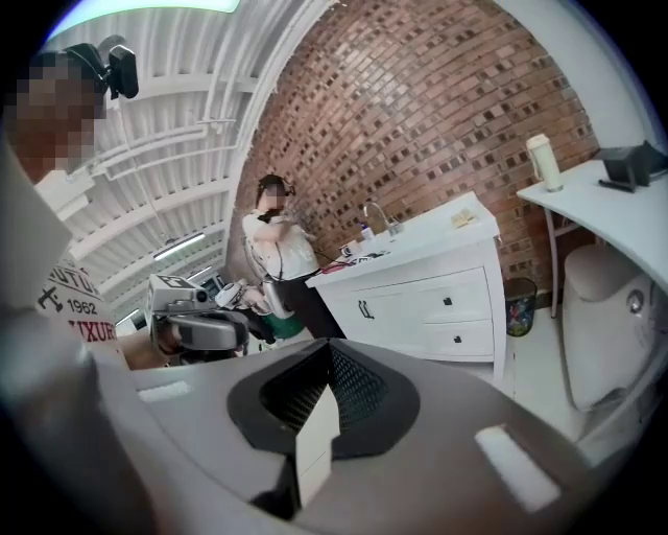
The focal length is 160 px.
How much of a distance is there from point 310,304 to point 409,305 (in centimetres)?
67.2

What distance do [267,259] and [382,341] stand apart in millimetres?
933

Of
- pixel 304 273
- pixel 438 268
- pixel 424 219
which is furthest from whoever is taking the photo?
pixel 304 273

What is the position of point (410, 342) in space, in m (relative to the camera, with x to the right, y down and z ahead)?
(0.416, 0.435, 0.752)

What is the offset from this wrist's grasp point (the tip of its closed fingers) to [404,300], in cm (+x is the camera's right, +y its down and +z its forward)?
(32.6, 12.1, 56.1)

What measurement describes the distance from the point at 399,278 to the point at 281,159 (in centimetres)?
160.0

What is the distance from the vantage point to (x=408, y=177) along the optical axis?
32.71 inches

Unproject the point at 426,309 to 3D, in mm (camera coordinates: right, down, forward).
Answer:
(401, 208, 612)

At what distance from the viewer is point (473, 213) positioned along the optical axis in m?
0.465

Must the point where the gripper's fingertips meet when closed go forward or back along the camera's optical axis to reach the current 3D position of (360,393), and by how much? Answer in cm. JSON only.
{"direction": "back", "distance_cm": 4.3}

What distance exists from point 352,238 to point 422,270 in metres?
0.843

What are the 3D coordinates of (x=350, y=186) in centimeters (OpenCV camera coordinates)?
(12.2, -56.6, 111.6)

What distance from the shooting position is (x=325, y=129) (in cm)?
98.4

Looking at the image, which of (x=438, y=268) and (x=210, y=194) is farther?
(x=210, y=194)

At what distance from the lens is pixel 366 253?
1109 millimetres

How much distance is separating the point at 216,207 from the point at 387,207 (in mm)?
3881

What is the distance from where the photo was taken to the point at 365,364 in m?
0.065

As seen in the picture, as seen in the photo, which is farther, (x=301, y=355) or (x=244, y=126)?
(x=244, y=126)

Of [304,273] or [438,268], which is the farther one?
[304,273]

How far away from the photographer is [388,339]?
0.856 m

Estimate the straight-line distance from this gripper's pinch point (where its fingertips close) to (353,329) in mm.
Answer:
1048

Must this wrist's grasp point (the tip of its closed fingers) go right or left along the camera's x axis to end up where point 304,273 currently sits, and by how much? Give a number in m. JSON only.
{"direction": "left", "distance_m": 0.200}

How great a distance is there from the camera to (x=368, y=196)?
106.1 centimetres

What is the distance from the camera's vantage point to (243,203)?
2.450m

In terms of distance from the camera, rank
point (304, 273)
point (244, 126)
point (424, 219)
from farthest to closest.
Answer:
1. point (244, 126)
2. point (304, 273)
3. point (424, 219)

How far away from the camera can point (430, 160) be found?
2.317 feet

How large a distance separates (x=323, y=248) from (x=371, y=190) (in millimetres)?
808
